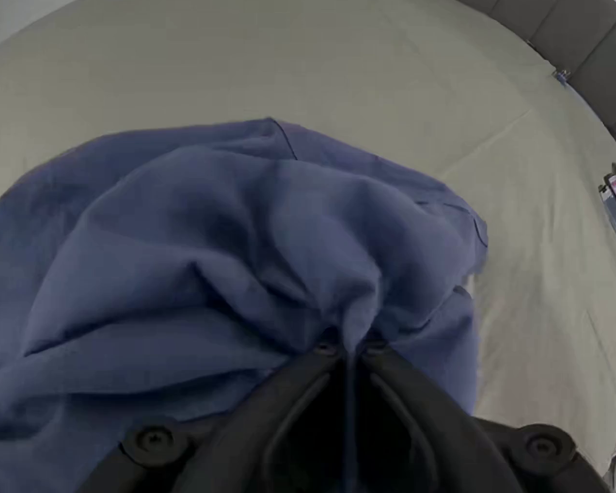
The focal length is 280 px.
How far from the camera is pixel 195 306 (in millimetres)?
116

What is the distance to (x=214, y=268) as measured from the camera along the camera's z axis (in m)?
0.112

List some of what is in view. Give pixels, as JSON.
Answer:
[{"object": "shirt", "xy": [214, 246]}]

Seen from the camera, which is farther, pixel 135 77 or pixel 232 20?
pixel 232 20

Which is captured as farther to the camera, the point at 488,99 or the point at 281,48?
the point at 488,99

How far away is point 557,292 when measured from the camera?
0.490 feet

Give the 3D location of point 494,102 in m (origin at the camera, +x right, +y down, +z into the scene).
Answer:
(0.216, -0.169, 0.240)

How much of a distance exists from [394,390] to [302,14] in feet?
1.256

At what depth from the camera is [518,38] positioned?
0.400 m

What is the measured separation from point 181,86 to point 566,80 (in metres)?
0.735

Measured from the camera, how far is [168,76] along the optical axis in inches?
6.95

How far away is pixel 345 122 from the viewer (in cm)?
17.8

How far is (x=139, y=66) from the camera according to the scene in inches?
7.11

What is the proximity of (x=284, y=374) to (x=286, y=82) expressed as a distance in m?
0.199

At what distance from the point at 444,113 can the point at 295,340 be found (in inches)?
8.84

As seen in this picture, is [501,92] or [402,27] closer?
[501,92]

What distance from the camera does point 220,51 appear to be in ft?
0.654

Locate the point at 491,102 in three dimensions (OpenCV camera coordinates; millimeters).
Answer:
(211, -167, 239)
